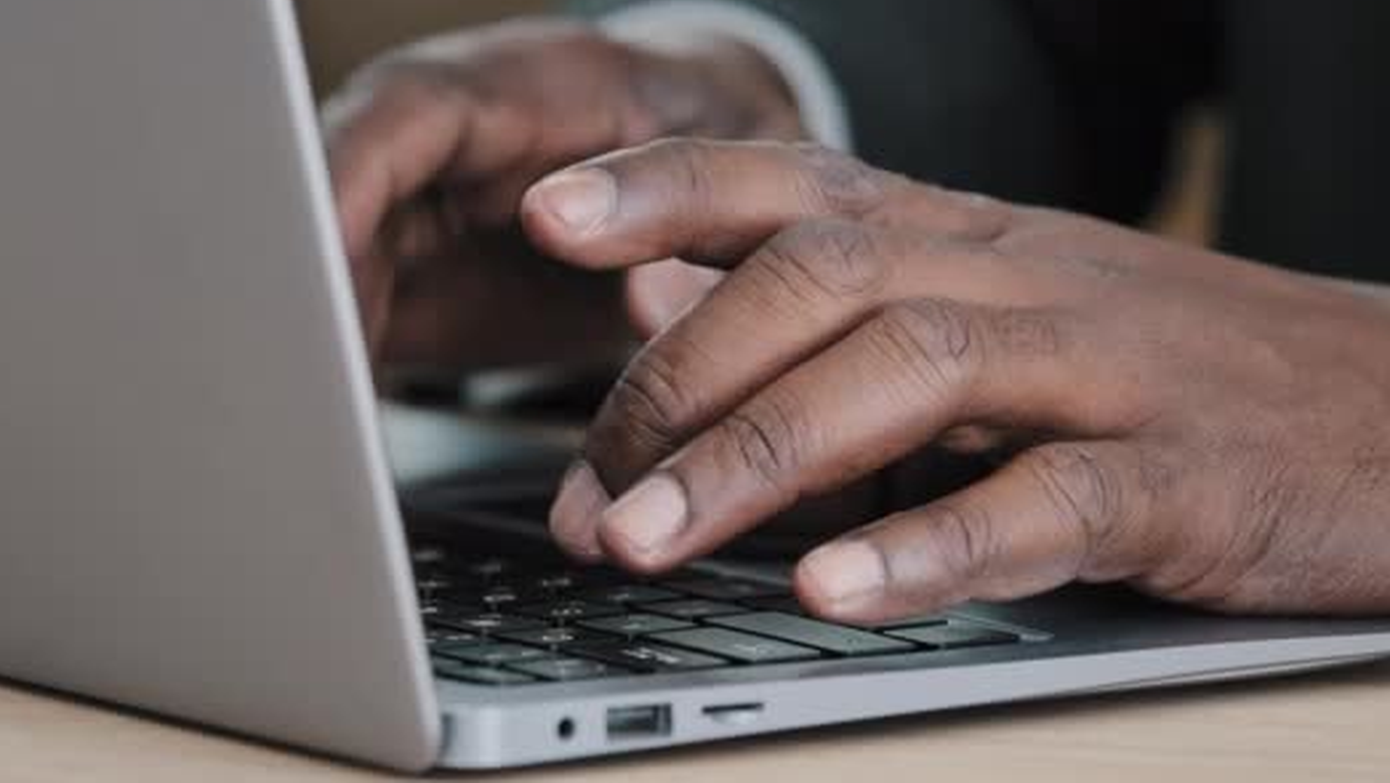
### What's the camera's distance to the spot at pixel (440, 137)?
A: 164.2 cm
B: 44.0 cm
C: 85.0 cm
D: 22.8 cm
C

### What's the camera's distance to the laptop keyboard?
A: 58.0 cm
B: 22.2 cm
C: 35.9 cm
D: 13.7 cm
A

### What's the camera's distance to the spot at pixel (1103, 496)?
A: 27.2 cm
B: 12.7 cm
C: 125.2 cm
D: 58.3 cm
D

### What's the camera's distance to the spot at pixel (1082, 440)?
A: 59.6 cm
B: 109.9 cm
A

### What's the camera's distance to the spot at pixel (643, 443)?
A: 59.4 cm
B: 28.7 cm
A

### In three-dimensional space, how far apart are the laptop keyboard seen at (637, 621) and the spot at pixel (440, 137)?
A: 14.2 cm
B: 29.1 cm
B

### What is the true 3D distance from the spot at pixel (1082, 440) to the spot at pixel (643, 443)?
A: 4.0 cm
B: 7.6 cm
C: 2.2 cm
B

